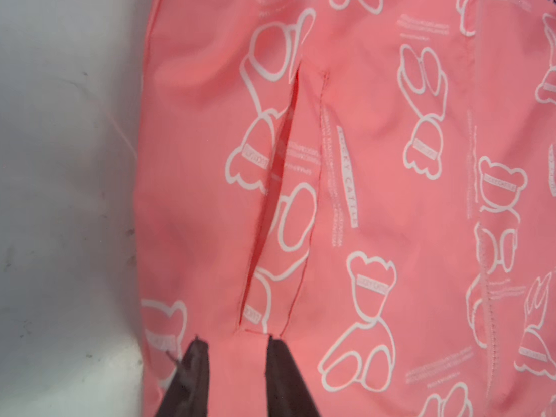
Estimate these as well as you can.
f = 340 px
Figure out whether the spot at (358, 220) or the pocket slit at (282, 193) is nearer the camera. The pocket slit at (282, 193)
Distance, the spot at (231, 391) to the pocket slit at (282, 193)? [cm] Around 7.3 centimetres
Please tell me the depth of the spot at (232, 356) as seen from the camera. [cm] Around 13.7 centimetres
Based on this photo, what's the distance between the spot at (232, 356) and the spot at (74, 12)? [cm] Around 13.0 centimetres
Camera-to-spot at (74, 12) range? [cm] Around 10.1 centimetres
